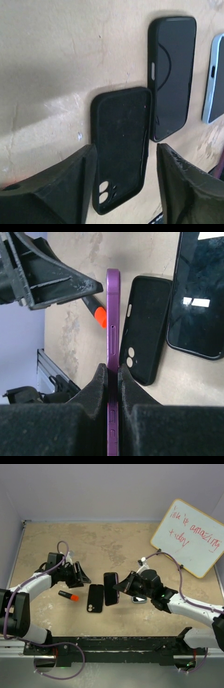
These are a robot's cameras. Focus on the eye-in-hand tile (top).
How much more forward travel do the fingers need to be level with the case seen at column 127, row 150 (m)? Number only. 0.048
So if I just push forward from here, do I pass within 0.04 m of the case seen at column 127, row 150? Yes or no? No
